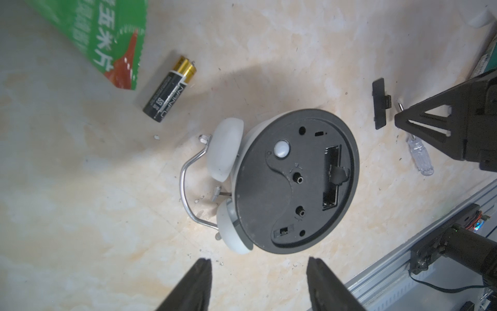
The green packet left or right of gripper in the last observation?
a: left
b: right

a

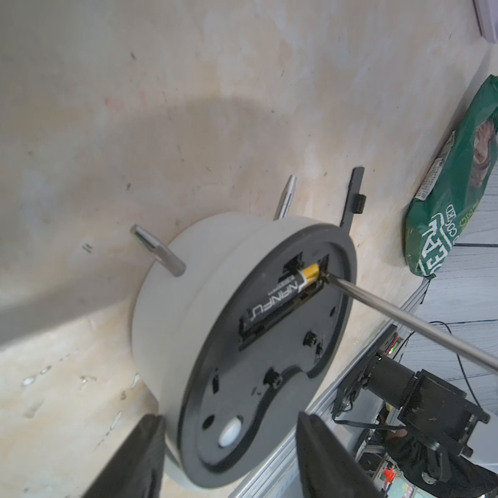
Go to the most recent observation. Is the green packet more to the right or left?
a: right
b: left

a

